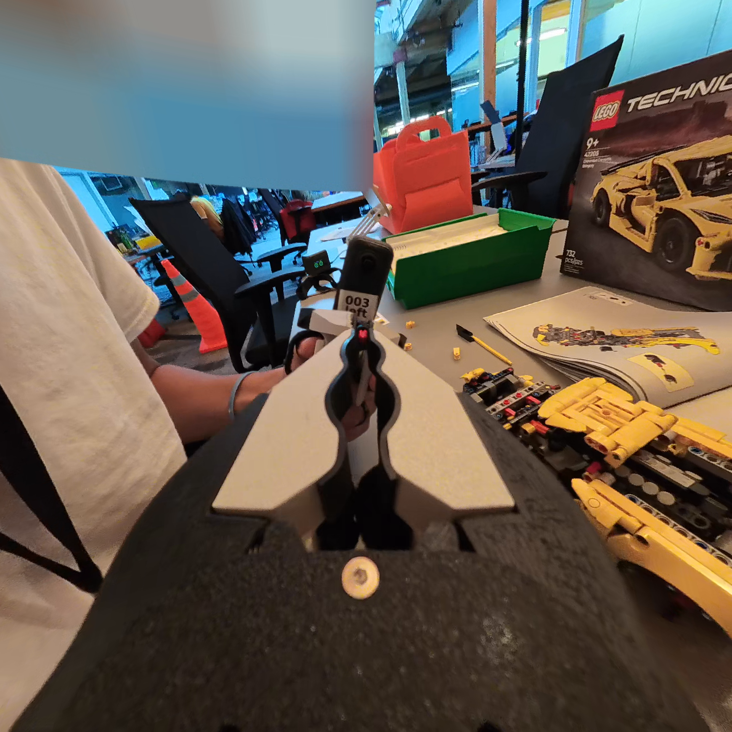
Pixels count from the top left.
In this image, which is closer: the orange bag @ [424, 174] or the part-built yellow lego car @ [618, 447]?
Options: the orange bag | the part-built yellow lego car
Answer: the part-built yellow lego car
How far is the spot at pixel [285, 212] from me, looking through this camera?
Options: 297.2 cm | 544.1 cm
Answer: 297.2 cm
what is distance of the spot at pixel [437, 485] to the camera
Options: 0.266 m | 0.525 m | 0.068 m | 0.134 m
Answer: 0.068 m
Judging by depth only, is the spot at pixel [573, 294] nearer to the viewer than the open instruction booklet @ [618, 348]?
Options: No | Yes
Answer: No
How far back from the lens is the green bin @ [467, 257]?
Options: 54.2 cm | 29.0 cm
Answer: 54.2 cm
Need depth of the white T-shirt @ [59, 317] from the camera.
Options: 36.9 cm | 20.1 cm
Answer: 20.1 cm
